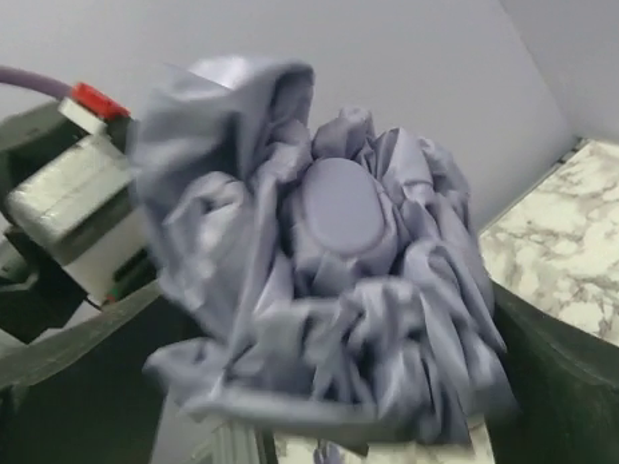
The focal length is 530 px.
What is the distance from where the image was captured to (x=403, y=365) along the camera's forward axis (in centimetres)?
8.5

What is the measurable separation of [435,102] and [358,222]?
0.785 meters

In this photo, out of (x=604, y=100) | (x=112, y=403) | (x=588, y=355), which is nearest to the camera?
(x=588, y=355)

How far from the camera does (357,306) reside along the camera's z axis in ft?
0.289

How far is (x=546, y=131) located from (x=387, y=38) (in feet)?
1.100

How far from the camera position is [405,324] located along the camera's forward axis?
0.285 feet

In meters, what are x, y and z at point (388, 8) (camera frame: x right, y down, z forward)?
(0.118, -0.334, 0.768)

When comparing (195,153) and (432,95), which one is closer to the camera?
(195,153)

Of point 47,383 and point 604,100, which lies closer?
point 47,383

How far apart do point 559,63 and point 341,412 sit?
849mm

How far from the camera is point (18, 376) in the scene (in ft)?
0.275

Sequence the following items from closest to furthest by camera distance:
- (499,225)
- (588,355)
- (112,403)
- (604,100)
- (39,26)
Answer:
(588,355), (112,403), (39,26), (604,100), (499,225)

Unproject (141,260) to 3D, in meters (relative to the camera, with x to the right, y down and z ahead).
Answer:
(-0.073, 0.012, 0.235)

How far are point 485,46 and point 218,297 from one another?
83.7cm

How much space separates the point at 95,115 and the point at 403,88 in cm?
67.0

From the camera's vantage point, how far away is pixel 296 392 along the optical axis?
0.092 m

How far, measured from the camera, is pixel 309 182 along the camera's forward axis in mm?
102

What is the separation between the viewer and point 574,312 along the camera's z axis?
2.045 feet

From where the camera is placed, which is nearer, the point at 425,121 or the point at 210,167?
the point at 210,167

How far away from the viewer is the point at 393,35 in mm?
782

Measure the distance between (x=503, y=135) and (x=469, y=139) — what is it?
0.063 metres

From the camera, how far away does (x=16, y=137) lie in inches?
10.37

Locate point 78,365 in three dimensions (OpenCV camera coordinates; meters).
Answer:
(-0.040, 0.023, 0.094)
